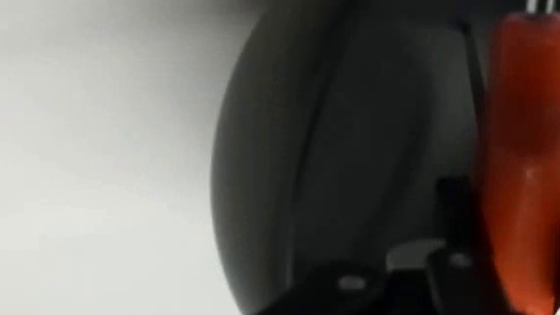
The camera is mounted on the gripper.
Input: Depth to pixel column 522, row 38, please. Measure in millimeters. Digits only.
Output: 135
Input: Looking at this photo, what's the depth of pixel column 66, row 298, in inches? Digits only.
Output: 11.8
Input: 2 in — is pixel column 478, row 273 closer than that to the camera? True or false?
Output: False.
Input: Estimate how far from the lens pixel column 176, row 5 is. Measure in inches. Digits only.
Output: 9.2
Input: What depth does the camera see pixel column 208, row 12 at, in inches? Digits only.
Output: 9.3
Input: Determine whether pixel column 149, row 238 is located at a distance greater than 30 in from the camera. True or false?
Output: False.
